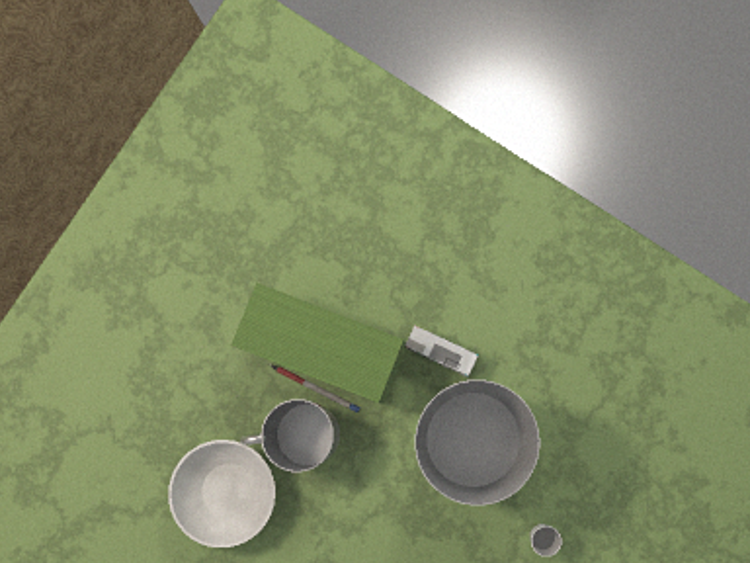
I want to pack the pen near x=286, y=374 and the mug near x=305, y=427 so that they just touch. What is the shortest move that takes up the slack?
approx. 0.011 m
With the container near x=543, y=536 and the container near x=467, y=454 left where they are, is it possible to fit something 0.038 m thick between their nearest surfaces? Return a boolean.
true
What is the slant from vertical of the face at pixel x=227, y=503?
approx. 90°
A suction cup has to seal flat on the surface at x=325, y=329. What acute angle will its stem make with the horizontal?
approx. 90°
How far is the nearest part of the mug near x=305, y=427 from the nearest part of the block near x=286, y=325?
approx. 0.025 m
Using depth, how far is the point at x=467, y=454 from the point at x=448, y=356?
approx. 0.115 m
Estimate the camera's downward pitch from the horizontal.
approx. 81°
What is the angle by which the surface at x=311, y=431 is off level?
approx. 0°
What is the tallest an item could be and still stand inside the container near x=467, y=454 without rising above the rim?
approx. 0.143 m
